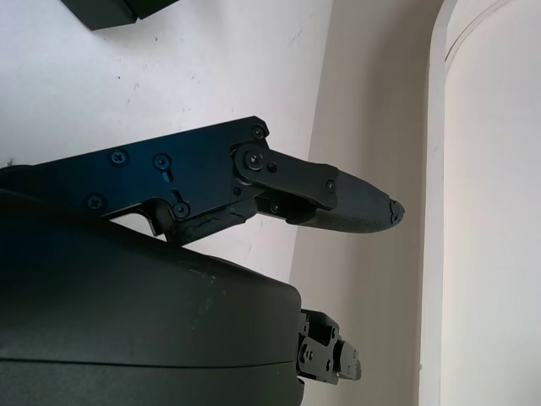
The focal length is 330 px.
**Question:** Find the distance between the spot at pixel (492,272) and the camera. (in cm) A rough figure will do. Number only.
**Answer:** 61

**Question:** Find the distance between the spot at pixel (276,79) and the camera. (in cm) A rough figure will do. Number only.
**Answer:** 52

**Question:** Find the distance between the spot at pixel (455,323) and the camera. (in cm) A rough figure will do. Number only.
**Answer:** 61

**Question:** Find the distance between the spot at pixel (27,146) and the camera. (in cm) A rough figure will do. Number only.
**Answer:** 19

**Question:** Find the distance between the spot at pixel (515,103) and the camera. (in cm) A rough figure will do. Number only.
**Answer:** 69

